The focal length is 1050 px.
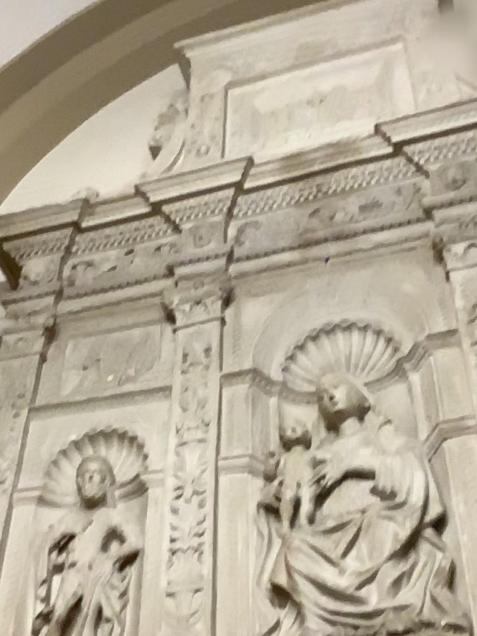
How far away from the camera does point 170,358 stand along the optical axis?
3.01 metres

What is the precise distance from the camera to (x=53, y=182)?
413 cm

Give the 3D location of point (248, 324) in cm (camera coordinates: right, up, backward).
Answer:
(3, -2, -304)

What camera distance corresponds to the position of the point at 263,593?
2332 mm

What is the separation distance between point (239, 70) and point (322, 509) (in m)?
1.99

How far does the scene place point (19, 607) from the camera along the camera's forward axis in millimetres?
2508

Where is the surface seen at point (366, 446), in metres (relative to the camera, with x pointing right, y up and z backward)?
(0.31, -0.31, -2.58)

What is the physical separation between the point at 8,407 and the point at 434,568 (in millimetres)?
1340

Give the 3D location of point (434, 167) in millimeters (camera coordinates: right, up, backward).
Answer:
(585, 448, -3193)

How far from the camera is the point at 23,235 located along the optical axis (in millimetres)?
3581

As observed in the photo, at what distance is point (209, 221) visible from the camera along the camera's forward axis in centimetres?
336

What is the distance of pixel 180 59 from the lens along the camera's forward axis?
4.13m

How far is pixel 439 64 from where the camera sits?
3.63 meters

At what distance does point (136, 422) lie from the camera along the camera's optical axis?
112 inches
